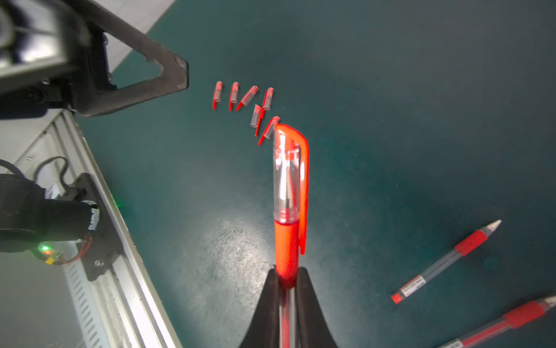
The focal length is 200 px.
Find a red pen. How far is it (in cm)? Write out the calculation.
Pixel: (290, 143)
Endpoints: (291, 127), (291, 288)
Span in pixels = 288 − 127 = 161 px
Physical span ≈ 6.3 cm
Depth = focal length × physical span / span in pixels = 200 × 6.3 / 161 = 7.8 cm
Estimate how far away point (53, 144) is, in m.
0.45
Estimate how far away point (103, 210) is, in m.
0.35
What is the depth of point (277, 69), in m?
0.35
